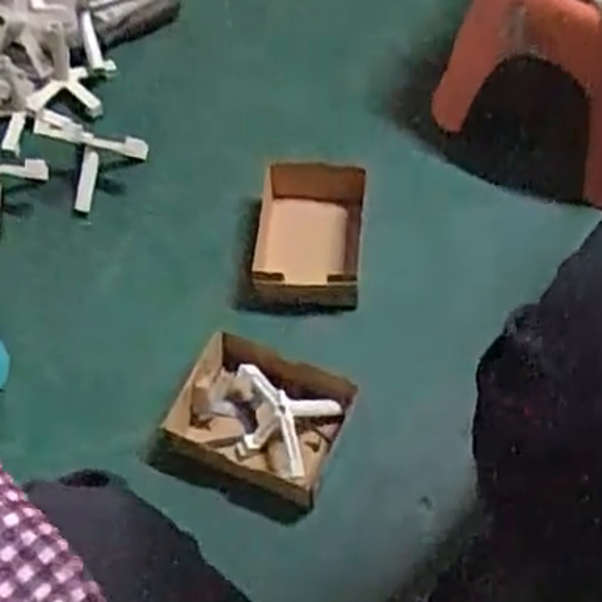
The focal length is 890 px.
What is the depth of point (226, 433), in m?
0.73
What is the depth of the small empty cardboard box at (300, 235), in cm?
85.1
